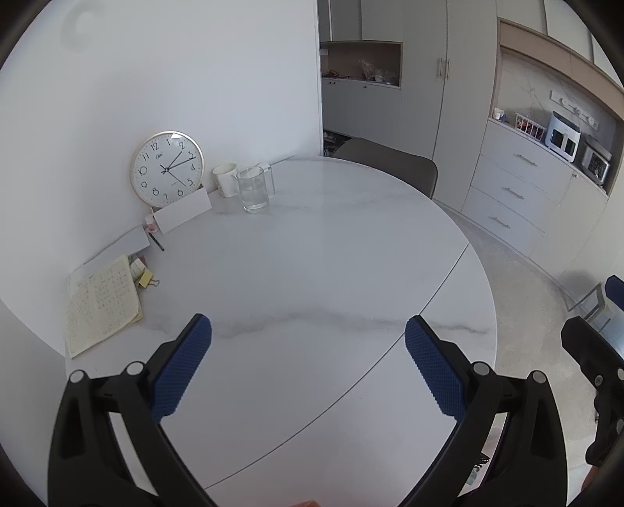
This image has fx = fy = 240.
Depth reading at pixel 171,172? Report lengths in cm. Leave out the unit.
68.0
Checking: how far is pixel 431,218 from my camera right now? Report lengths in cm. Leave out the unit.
69.3
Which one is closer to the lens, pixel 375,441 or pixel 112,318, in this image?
pixel 375,441
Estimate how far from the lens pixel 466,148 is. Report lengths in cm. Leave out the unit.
151.2
